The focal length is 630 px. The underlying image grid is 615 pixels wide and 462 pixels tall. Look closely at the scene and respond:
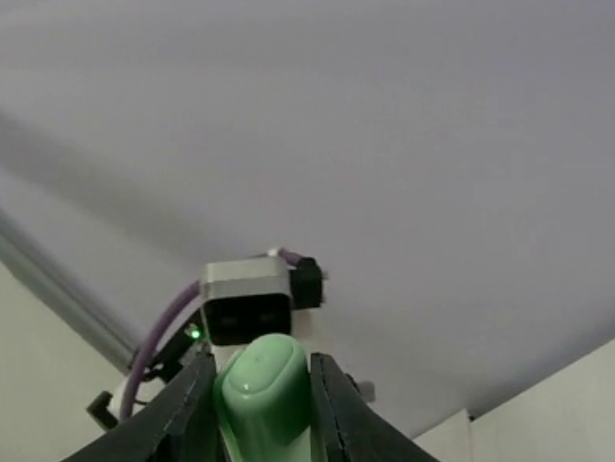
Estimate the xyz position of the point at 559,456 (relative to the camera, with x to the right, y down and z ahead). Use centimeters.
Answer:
(24.9, 22.3, 60.4)

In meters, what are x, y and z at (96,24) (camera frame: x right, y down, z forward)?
(-0.235, -0.229, 0.708)

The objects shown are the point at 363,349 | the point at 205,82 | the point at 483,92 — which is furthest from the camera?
the point at 363,349

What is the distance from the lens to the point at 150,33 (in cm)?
69.7

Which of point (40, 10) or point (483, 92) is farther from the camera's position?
point (40, 10)

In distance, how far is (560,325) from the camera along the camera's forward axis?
0.729 meters

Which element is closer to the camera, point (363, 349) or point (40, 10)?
point (40, 10)

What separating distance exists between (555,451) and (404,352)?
22.5 centimetres

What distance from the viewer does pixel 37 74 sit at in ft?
2.452

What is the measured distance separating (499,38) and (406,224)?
216mm

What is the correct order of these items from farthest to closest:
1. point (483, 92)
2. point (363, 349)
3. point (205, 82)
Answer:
point (363, 349) → point (205, 82) → point (483, 92)

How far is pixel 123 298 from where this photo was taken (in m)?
0.846

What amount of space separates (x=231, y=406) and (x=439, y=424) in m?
0.753

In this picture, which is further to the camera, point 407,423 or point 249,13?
point 407,423

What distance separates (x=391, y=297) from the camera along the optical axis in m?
0.762

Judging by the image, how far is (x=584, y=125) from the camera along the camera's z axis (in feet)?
2.110

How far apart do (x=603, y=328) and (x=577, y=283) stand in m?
0.067

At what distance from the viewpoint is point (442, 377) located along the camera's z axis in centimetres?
79.2

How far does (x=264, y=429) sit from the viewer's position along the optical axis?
0.414 ft

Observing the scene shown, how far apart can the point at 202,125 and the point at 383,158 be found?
0.210 metres

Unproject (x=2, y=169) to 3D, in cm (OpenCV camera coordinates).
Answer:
(-39.9, -8.0, 80.9)

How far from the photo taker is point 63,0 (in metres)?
0.705

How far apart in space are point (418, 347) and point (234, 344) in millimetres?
510
